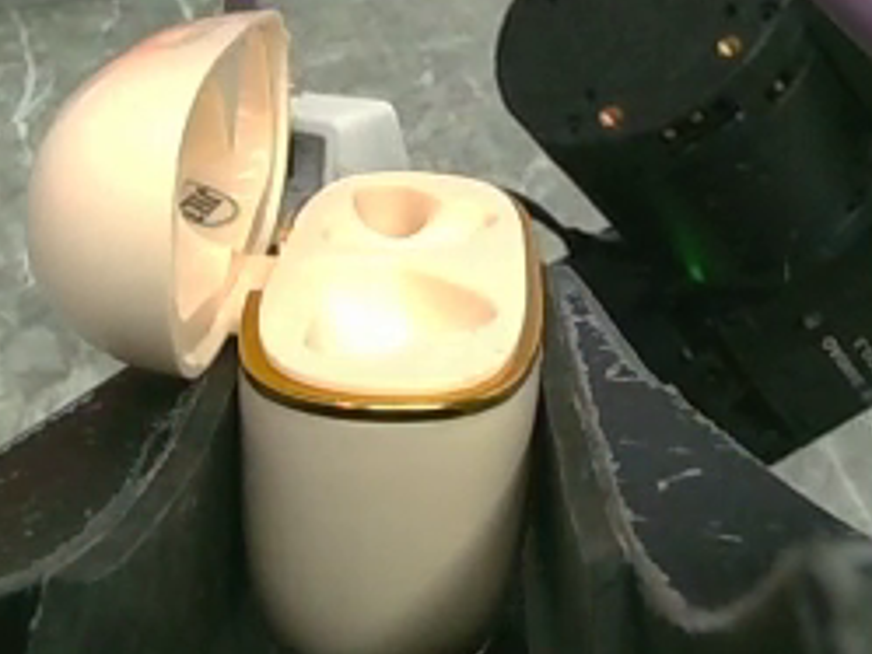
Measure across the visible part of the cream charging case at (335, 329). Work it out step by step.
Physical span ~ 5.1 cm
Opposite edges: (141, 42), (507, 584)
Span in the image = sqrt((507 - 141)**2 + (584 - 42)**2) = 654 px
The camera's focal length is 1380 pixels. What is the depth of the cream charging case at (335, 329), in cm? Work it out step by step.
Depth = focal length * physical span / span in the image = 1380 * 5.1 / 654 = 10.8 cm
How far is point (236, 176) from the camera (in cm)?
12.2
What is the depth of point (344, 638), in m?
0.104
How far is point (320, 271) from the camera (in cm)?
11.2
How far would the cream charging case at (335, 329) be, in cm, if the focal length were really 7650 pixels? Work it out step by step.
Depth = focal length * physical span / span in the image = 7650 * 5.1 / 654 = 59.7 cm
